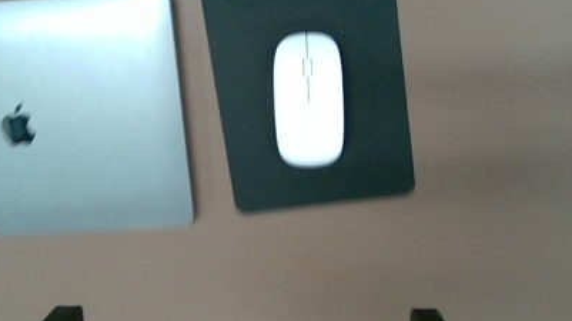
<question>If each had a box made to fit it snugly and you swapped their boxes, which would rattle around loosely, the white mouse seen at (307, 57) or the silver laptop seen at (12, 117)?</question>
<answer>The white mouse</answer>
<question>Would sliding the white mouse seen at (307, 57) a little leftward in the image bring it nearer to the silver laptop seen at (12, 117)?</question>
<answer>Yes</answer>
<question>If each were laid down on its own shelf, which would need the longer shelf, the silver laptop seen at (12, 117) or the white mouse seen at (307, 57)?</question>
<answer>The silver laptop</answer>
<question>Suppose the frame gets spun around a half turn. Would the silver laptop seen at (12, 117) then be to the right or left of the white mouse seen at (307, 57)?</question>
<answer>Right</answer>
